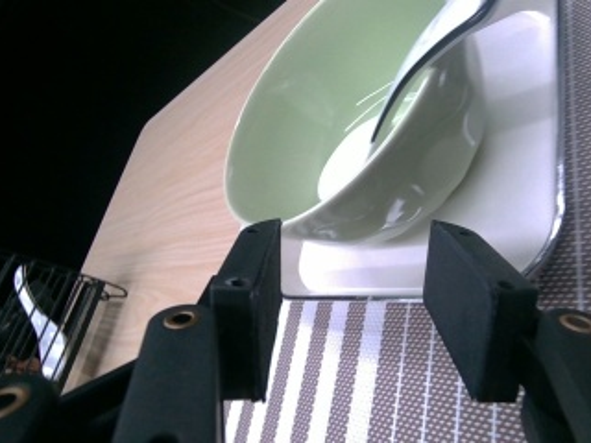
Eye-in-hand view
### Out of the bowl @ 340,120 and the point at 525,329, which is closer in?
The point at 525,329, by the look of it.

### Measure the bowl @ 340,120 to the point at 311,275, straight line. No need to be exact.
3 inches

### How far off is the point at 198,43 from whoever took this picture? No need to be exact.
Depth: 59 inches.

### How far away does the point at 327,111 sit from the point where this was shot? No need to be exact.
Somewhere near 8 inches.

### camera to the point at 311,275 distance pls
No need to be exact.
Its depth is about 9 inches.

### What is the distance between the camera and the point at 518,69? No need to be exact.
It's 7 inches away.

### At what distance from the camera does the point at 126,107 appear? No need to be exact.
Around 52 inches.

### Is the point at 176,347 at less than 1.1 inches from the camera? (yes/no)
no

